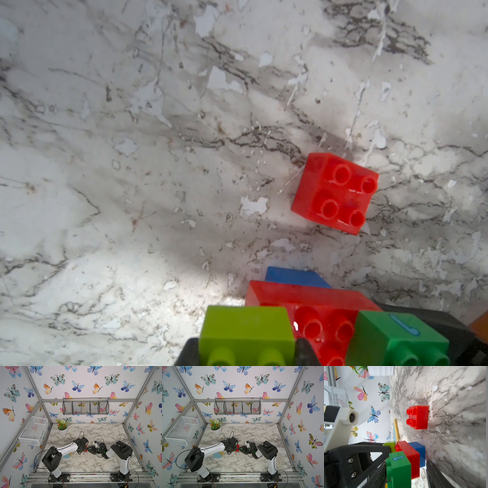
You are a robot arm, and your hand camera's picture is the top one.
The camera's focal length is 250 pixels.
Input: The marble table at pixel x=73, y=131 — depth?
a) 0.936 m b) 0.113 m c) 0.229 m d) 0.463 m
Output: b)
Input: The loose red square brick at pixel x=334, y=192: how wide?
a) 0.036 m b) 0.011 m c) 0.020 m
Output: a)
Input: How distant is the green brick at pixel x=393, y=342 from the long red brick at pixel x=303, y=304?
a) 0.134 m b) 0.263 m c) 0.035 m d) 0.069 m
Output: c)
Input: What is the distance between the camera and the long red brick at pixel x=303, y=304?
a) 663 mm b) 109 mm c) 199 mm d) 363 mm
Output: b)
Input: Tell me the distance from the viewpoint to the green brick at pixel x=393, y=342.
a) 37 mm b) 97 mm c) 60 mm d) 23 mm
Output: b)
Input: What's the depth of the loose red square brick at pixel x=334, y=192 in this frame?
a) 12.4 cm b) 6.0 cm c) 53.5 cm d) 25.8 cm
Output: a)
